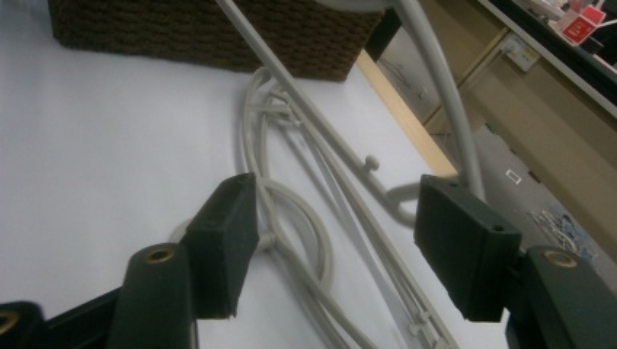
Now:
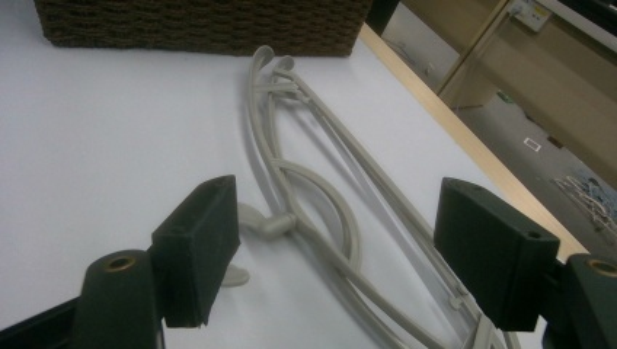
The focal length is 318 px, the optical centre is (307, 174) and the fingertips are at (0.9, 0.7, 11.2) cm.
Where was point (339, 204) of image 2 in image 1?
[317, 226]
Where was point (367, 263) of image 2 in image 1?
[337, 285]
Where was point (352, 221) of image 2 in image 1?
[328, 243]
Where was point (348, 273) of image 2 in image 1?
[319, 294]
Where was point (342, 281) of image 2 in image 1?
[313, 302]
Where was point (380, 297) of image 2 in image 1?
[346, 319]
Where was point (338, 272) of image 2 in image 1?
[309, 293]
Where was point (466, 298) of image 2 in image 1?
[424, 326]
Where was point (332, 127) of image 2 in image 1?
[320, 151]
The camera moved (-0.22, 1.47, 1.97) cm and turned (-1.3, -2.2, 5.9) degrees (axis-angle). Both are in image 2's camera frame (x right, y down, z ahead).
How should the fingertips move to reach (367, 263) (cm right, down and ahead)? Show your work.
Match in image 1: (337, 285)
Lens distortion: small
With the camera's turn undone = (337, 285) rotated by (1.3, 2.2, -5.9) degrees = (360, 273)
Parallax in y = 273 - 263 = 10 px
Pixels from centre = 273 - 174 = 99 px
Depth = (focal length * move down - pixels from centre * move ahead) / parallax = (318 * 1.47 - 99 * 1.97) / 10 = (467.46 - 195.03) / 10 = 272.43 / 10 = 27.2 cm
Right of the camera = (x - centre x) * depth / focal length = (367 - 307) * 27.2 / 318 = 5.1 cm
Down from the camera = (y - centre y) * depth / focal length = (263 - 174) * 27.2 / 318 = 7.6 cm
Offset = (right, down, depth) - fingertips = (5.1, 7.6, 27.2) - (0.9, 0.7, 11.2) = (4.2, 6.9, 16.0) cm
Between the fingers? no
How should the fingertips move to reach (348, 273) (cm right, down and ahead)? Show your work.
Match in image 1: (319, 294)
Lens distortion: small
With the camera's turn undone = (319, 294) rotated by (1.3, 2.2, -5.9) degrees = (343, 284)
Parallax in y = 284 - 273 = 11 px
Pixels from centre = 284 - 174 = 110 px
Depth = (focal length * move down - pixels from centre * move ahead) / parallax = (318 * 1.47 - 110 * 1.97) / 11 = (467.46 - 216.7) / 11 = 250.76 / 11 = 22.8 cm
Right of the camera = (x - centre x) * depth / focal length = (348 - 307) * 22.8 / 318 = 2.9 cm
Down from the camera = (y - centre y) * depth / focal length = (273 - 174) * 22.8 / 318 = 7.1 cm
Offset = (right, down, depth) - fingertips = (2.9, 7.1, 22.8) - (0.9, 0.7, 11.2) = (2.0, 6.4, 11.6) cm
Between the fingers? no
